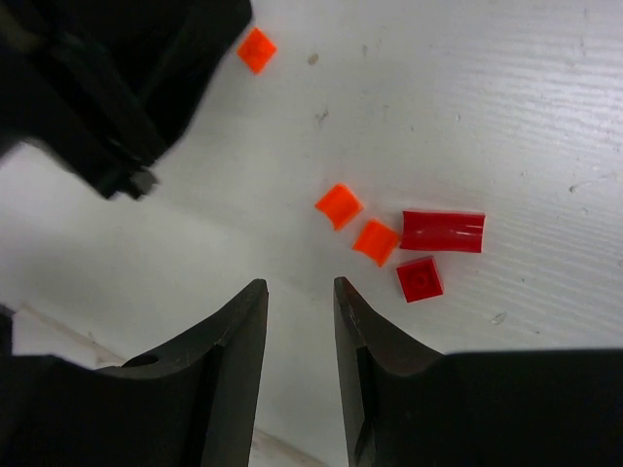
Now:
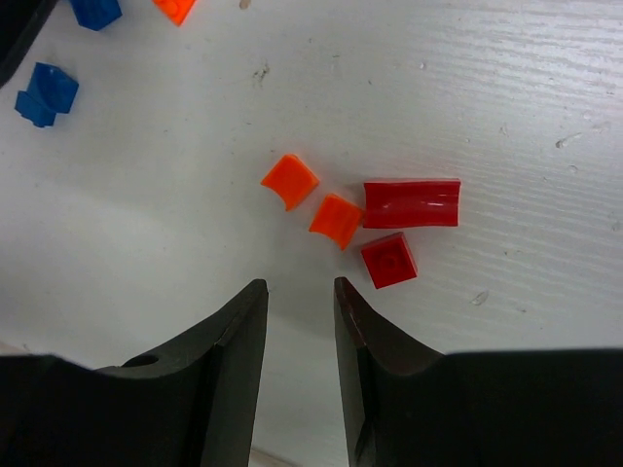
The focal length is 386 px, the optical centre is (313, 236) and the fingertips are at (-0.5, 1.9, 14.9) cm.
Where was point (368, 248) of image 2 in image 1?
[402, 267]
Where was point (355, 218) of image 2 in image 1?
[392, 241]
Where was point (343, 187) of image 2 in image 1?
[384, 214]
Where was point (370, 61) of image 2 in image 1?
[413, 112]
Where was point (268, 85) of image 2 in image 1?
[326, 125]
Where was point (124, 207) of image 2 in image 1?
[194, 219]
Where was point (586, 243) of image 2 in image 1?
[595, 276]
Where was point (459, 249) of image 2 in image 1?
[482, 274]
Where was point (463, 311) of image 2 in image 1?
[483, 329]
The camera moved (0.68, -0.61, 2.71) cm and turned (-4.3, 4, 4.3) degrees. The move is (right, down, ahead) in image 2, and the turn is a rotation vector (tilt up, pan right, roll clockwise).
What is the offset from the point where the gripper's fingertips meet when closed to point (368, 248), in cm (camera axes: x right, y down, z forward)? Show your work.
Match in image 1: (402, 267)
Lens distortion: small
Corrected for the turn = (402, 267) rotated by (4.3, -4, -4.3) degrees = (375, 232)
Parallax in y = 232 - 248 = -16 px
Pixels from centre = 232 - 236 = -4 px
Depth = (focal length * move down - pixels from centre * move ahead) / parallax = (386 * (-0.61) - (-4) * 2.71) / (-16) = (-235.46 - (-10.84)) / (-16) = -224.62 / (-16) = 14.0 cm
Right of the camera = (x - centre x) * depth / focal length = (368 - 313) * 14.0 / 386 = 2.0 cm
Down from the camera = (y - centre y) * depth / focal length = (248 - 236) * 14.0 / 386 = 0.4 cm
From the fingertips = (right, down, depth) - fingertips = (2.0, 0.4, 14.0) - (-0.5, 1.9, 14.9) = (2.5, -1.5, -0.9) cm
If I closed now, would that point be between the fingertips? maybe
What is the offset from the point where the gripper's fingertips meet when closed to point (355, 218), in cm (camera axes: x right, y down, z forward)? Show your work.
Match in image 1: (392, 241)
Lens distortion: small
Corrected for the turn = (392, 241) rotated by (4.3, -4, -4.3) degrees = (364, 207)
Parallax in y = 207 - 218 = -11 px
Pixels from centre = 207 - 236 = -29 px
Depth = (focal length * move down - pixels from centre * move ahead) / parallax = (386 * (-0.61) - (-29) * 2.71) / (-11) = (-235.46 - (-78.59)) / (-11) = -156.87 / (-11) = 14.3 cm
Right of the camera = (x - centre x) * depth / focal length = (355 - 313) * 14.3 / 386 = 1.6 cm
Down from the camera = (y - centre y) * depth / focal length = (218 - 236) * 14.3 / 386 = -0.7 cm
From the fingertips = (right, down, depth) - fingertips = (1.6, -0.7, 14.3) - (-0.5, 1.9, 14.9) = (2.1, -2.6, -0.6) cm
If I closed now, would that point be between the fingertips? no
